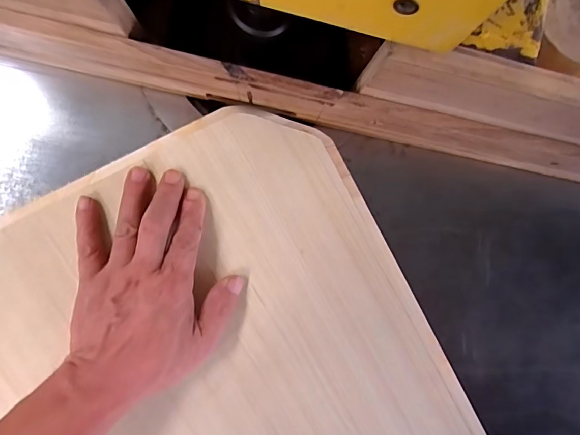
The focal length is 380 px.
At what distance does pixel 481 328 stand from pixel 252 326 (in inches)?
9.23

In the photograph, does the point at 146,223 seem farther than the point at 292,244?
No

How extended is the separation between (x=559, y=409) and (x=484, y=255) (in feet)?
0.645

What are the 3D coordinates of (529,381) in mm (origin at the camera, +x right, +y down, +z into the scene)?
(258, 176, 376)

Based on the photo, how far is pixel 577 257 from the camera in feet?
1.212

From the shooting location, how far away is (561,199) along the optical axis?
370 mm

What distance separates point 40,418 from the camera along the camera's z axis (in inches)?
10.47

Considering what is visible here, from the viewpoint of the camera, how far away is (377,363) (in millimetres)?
349

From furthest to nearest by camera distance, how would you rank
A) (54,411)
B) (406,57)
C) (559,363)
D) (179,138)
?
(559,363) → (179,138) → (54,411) → (406,57)

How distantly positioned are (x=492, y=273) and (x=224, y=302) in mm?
267

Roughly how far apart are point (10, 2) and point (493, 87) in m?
0.306

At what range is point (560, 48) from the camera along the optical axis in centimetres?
23.2

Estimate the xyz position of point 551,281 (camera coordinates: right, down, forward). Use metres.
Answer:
(0.275, 0.067, 0.369)

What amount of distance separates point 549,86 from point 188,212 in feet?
0.896

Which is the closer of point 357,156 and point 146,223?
point 146,223

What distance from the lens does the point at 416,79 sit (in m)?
0.235

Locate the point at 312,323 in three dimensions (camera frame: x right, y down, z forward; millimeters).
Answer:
(21, 98, 344)

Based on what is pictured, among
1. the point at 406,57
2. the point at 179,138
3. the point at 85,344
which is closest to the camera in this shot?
the point at 406,57

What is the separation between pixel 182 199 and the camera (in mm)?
327

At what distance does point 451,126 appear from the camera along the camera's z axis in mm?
287

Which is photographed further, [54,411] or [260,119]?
[260,119]

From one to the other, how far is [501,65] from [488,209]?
0.188m

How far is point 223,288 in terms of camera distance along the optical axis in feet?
1.059
